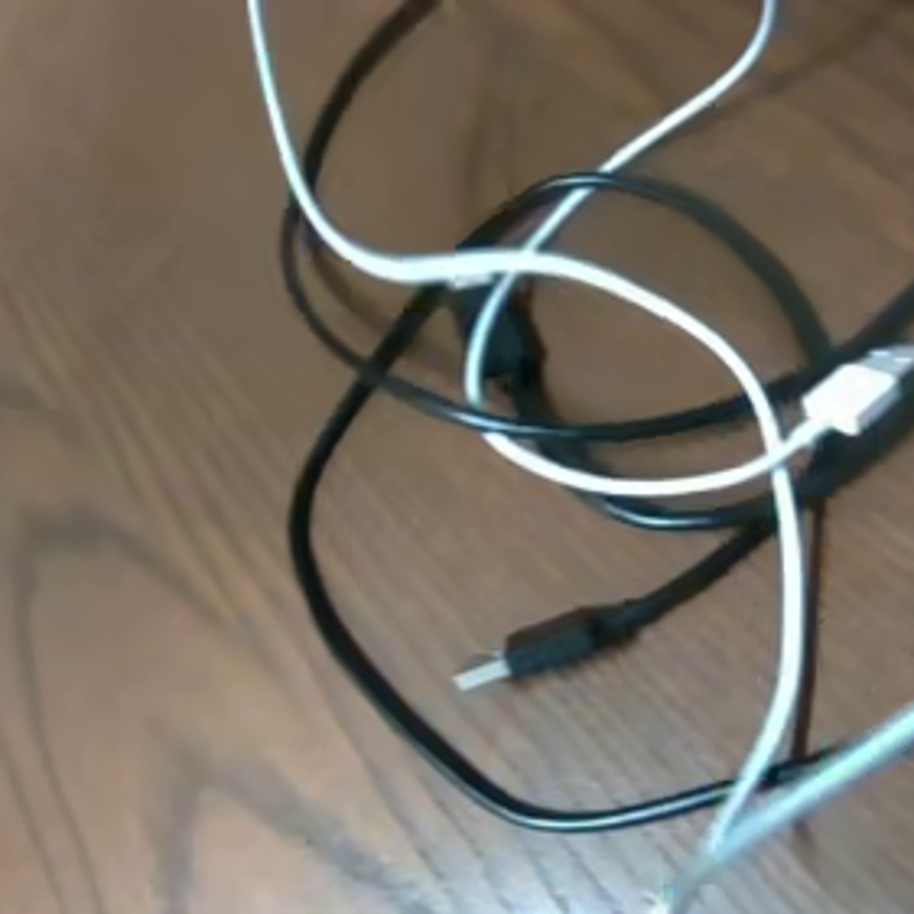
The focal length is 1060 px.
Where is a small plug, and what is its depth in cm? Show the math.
Location: (554, 645)
Endpoints: (460, 675), (615, 623)
Span in the image = √((615 − 460)² + (675 − 623)²) = 163 px
Real span ≈ 4.0 cm
Distance = focal length × real span / span in the image = 1060 × 4.0 / 163 = 26.0 cm
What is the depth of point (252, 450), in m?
0.311
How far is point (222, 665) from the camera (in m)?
0.292
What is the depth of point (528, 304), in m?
0.281
